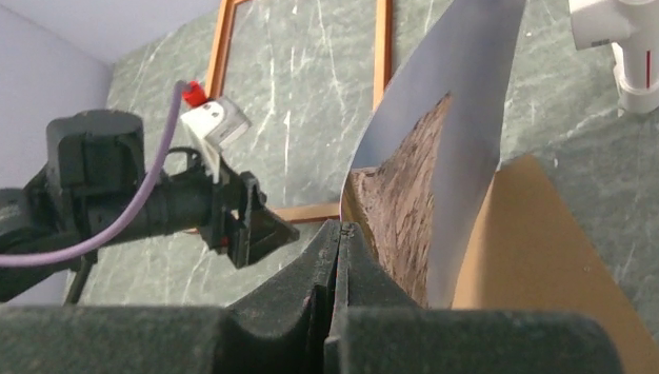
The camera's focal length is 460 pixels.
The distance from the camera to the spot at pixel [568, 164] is 42cm.
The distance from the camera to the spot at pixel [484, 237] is 44cm.
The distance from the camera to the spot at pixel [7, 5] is 87cm.
